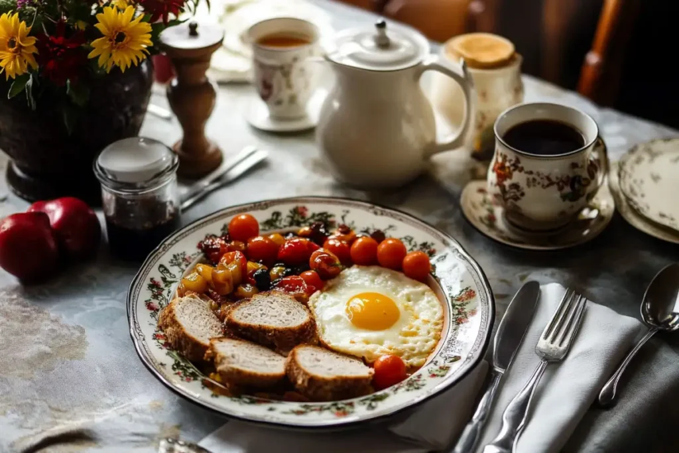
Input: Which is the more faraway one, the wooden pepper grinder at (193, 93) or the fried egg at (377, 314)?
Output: the wooden pepper grinder
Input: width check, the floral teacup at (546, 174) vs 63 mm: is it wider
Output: yep
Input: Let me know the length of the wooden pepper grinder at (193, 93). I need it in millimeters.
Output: about 144 mm
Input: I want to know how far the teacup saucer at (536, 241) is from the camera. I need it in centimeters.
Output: about 92.6 cm
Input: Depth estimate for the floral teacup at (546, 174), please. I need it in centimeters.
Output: about 88.9 cm
